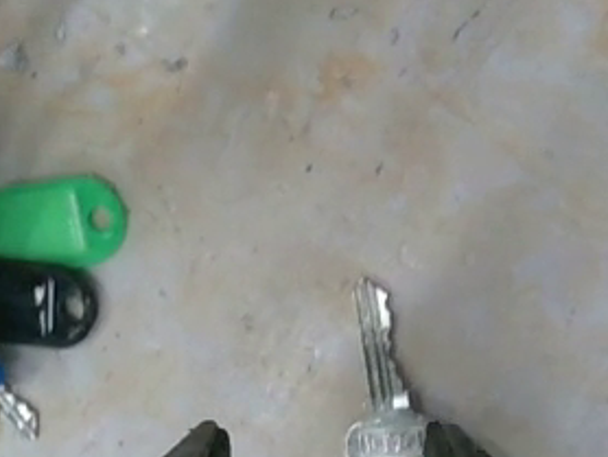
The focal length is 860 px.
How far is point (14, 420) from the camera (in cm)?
22.4
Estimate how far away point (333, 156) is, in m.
0.202
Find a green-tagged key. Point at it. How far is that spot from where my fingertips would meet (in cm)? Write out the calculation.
Where the fingertips would meet: pixel (332, 438), depth ≈ 14.9 cm
Green-tagged key: pixel (64, 221), depth ≈ 21.0 cm
Forward = object depth - fingertip depth = 21.0 - 14.9 = 6.1 cm
Right of the fingertips ≈ -6.7 cm
Down from the fingertips ≈ -4.5 cm
Straight-line distance = sqrt(forward^2 + right^2 + down^2) = sqrt(6.1^2 + (-6.7)^2 + (-4.5)^2) = 10.1 cm
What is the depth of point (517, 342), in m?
0.199
